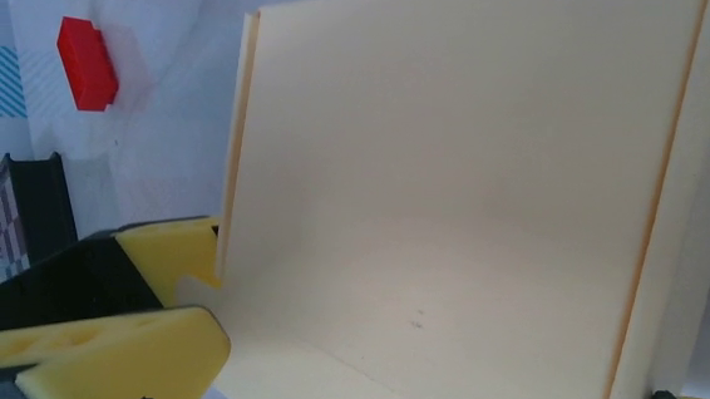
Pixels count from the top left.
object length the red block (millimetres): 71
the red block depth estimate (millimetres): 369
the red block real width (millimetres): 34
